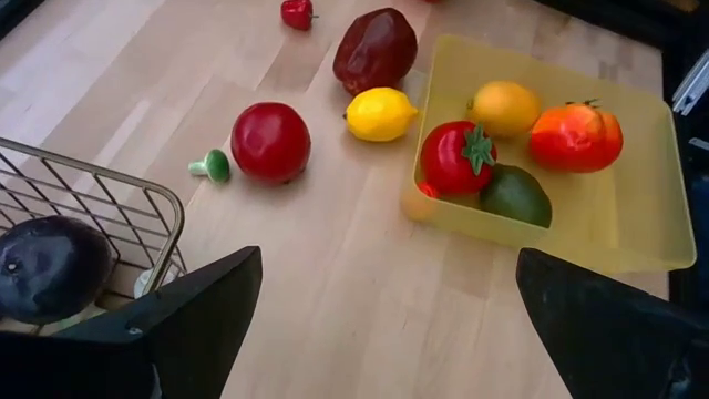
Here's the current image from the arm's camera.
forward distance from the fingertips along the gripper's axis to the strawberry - 205 millimeters
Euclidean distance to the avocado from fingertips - 249 millimeters
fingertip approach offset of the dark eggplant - 95 millimeters
